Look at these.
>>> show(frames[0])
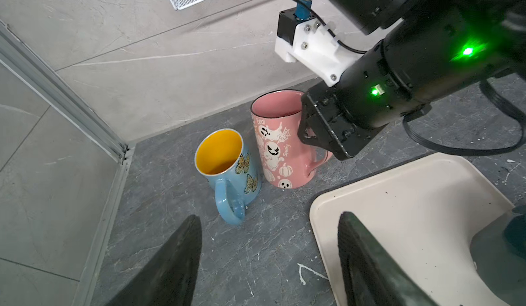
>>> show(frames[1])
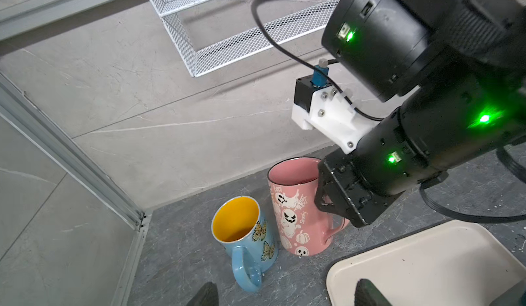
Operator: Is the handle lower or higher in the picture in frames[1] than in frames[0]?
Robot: lower
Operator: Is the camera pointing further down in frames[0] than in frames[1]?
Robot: yes
